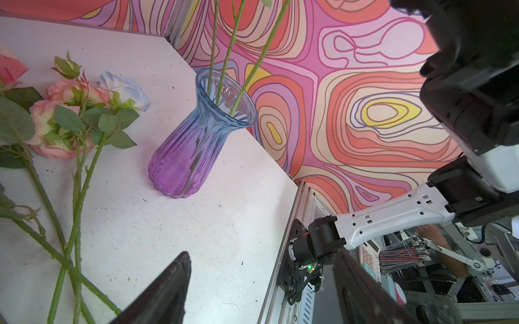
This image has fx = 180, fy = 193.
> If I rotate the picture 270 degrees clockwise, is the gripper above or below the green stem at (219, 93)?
above
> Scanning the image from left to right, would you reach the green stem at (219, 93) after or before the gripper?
before
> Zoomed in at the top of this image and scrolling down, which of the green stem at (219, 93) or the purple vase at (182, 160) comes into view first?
the green stem
